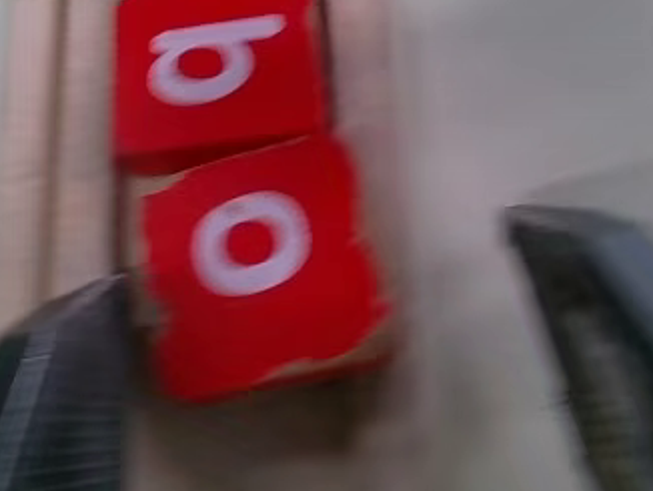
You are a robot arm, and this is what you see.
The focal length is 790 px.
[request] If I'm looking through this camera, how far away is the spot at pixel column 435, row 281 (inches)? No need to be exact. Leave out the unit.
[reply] 4
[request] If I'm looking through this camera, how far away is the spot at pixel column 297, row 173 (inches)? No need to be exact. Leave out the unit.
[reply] 4
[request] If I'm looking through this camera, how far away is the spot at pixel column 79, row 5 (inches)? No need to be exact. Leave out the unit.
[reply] 5
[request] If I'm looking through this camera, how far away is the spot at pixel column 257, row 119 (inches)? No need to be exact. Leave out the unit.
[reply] 4
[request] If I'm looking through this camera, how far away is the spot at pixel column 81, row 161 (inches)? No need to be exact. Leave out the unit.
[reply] 4
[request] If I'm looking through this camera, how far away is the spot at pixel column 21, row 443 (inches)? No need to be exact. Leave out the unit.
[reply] 3
